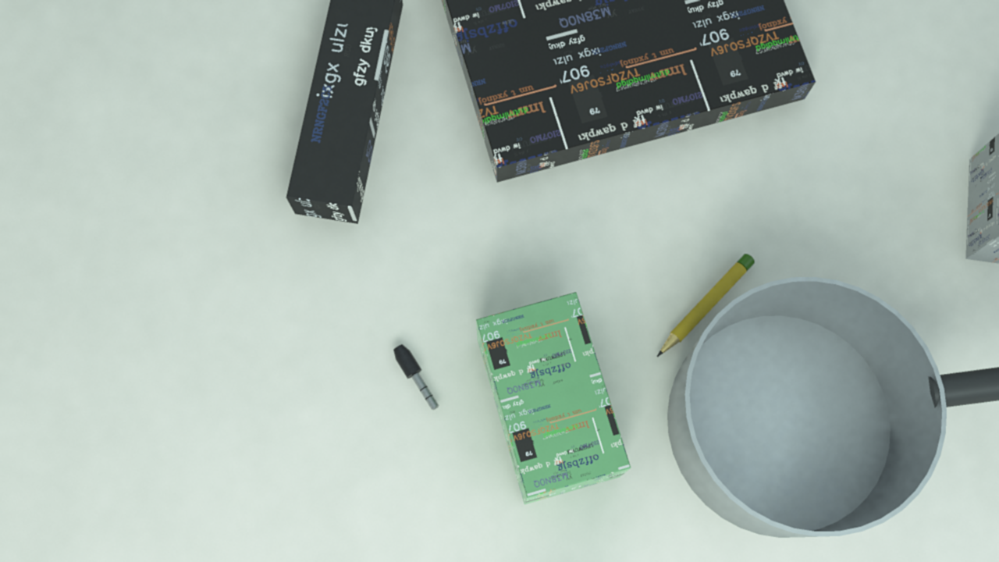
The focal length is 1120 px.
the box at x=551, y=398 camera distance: 0.75 m
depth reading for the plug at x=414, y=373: 0.82 m
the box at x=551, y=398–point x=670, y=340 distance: 0.12 m
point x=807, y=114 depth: 0.88 m
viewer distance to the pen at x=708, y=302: 0.83 m
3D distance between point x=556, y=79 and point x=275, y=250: 0.25 m
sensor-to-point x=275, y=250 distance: 0.85 m
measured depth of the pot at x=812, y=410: 0.82 m
